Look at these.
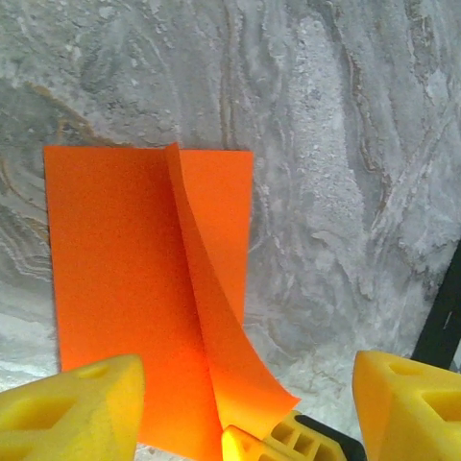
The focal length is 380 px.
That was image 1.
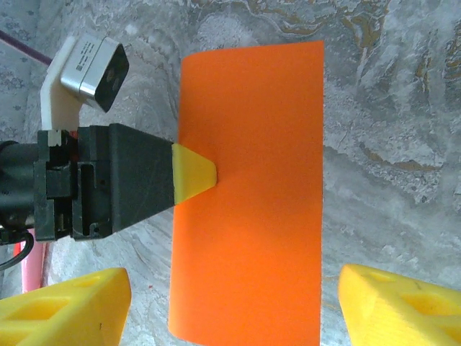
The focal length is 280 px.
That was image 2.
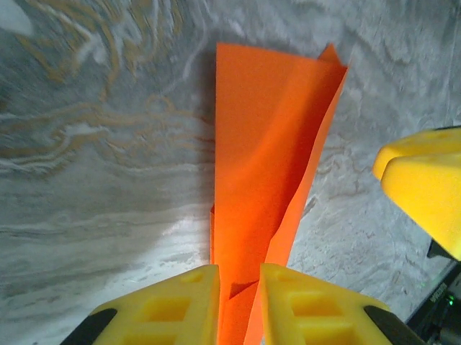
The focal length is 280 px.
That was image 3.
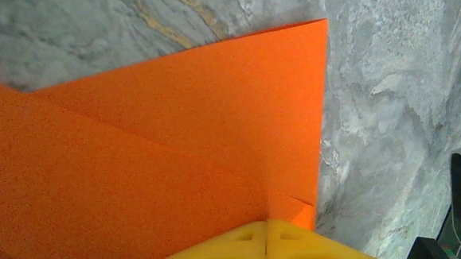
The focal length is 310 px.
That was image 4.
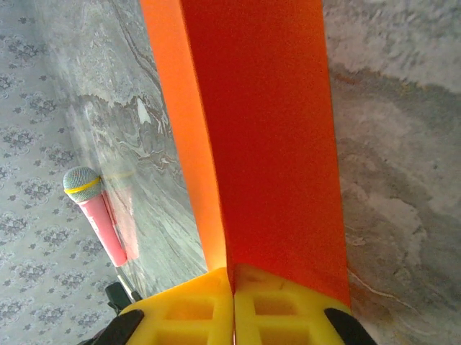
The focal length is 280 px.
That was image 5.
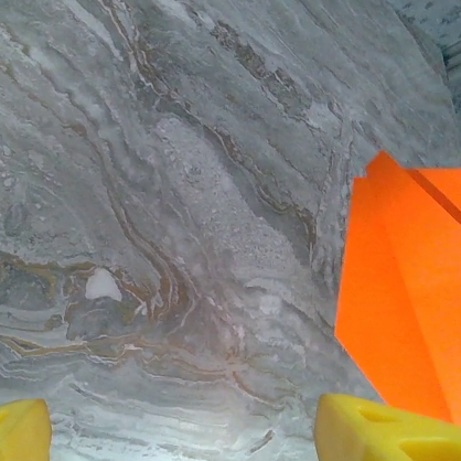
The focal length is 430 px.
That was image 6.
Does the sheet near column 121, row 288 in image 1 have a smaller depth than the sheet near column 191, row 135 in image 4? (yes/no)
no
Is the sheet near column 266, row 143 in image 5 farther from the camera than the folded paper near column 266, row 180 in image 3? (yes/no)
no
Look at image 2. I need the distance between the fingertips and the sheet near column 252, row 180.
9.5 cm
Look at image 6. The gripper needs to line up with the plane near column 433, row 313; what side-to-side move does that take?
right: 13.6 cm
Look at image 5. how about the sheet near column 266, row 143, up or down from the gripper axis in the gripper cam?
up
